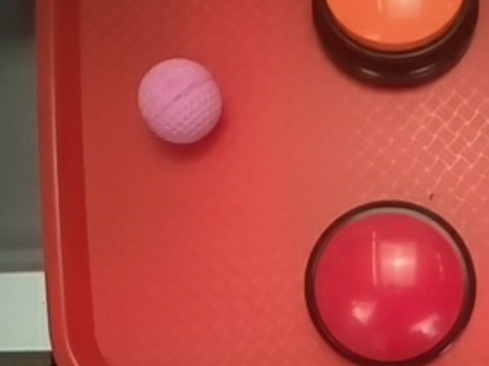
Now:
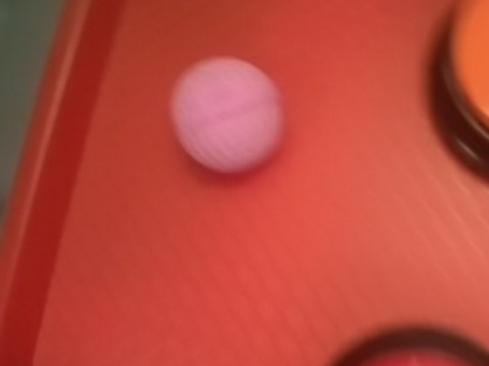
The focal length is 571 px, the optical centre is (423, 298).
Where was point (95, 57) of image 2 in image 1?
[70, 96]
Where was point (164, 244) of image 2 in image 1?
[165, 213]
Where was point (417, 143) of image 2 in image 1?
[324, 79]
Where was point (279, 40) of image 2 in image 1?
[200, 39]
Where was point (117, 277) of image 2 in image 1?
[138, 248]
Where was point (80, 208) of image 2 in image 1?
[94, 209]
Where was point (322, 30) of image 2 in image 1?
[229, 21]
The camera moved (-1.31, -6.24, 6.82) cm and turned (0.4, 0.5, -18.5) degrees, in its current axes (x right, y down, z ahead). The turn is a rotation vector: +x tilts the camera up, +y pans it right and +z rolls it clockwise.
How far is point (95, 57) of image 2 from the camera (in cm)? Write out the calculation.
In image 1: (70, 96)
Lens distortion: too large to triangulate
Depth ≈ 22.4 cm
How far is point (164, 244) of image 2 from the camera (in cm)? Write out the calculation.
In image 1: (165, 213)
Lens distortion: small
With the camera's turn undone = (165, 213) rotated by (-0.4, -0.5, 18.5) degrees = (199, 138)
Shift in y = 138 − 244 = -106 px
Pixels from centre = 138 − 298 = -160 px
Depth = (focal length × move down − pixels from centre × move ahead) ÷ shift = (571 × (-6.24) − (-160) × 6.82) ÷ (-106) = (-3563.04 − (-1091.2)) ÷ (-106) = -2471.84 ÷ (-106) = 23.3 cm
